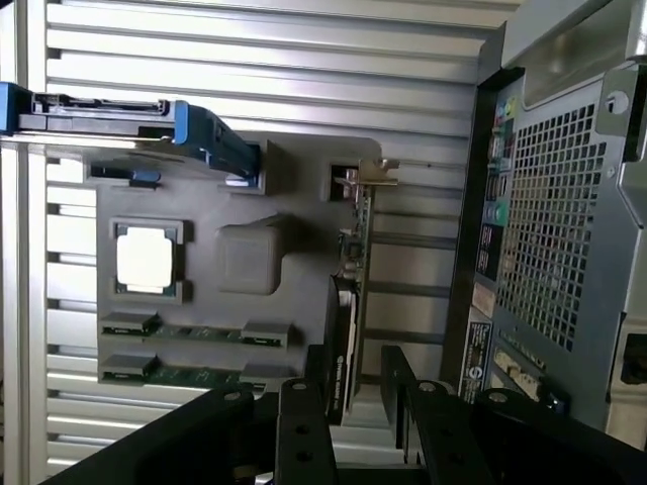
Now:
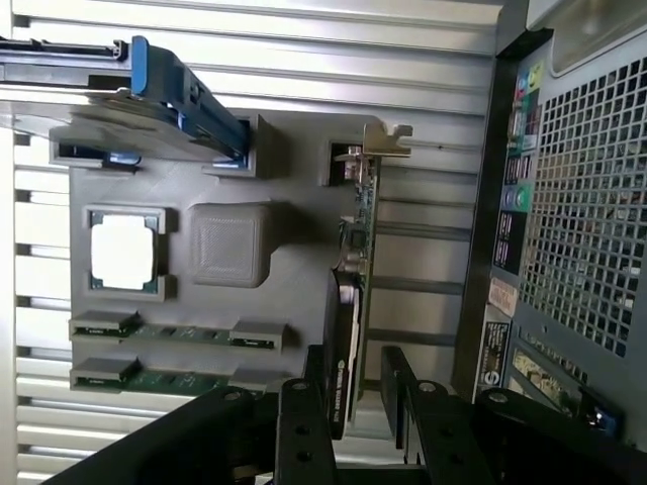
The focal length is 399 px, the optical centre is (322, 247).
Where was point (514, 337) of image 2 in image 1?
[495, 336]
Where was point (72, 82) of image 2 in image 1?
[125, 132]
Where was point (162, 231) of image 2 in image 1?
[180, 242]
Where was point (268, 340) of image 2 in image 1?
[275, 338]
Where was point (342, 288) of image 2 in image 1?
[341, 293]
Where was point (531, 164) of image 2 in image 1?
[507, 184]
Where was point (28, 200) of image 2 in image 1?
[58, 212]
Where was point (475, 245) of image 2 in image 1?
[460, 253]
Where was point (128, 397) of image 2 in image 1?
[150, 390]
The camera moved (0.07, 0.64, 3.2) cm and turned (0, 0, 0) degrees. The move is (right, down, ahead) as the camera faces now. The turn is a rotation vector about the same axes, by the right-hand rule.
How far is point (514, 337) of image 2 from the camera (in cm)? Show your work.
Same point in image 1: (495, 336)
Lens distortion: small
With the camera's turn undone = (495, 336) rotated by (0, 0, 0) degrees = (495, 336)
Parallax in x = 495 − 514 = -19 px
Pixels from centre = 495 − 322 = 173 px
Depth = (focal length × move right − pixels from centre × move ahead) / parallax = (399 × 0.07 − 173 × 3.2) / (-19) = (27.93 − 553.6) / (-19) = -525.67 / (-19) = 27.7 cm
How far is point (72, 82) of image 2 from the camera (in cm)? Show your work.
Same point in image 1: (125, 132)
Lens distortion: small
With the camera's turn undone = (125, 132) rotated by (0, 0, 0) degrees = (125, 132)
Parallax in x = 125 − 72 = 53 px
Pixels from centre = 125 − 322 = -197 px
Depth = (focal length × move right − pixels from centre × move ahead) / parallax = (399 × 0.07 − (-197) × 3.2) / 53 = (27.93 − (-630.4)) / 53 = 658.33 / 53 = 12.4 cm
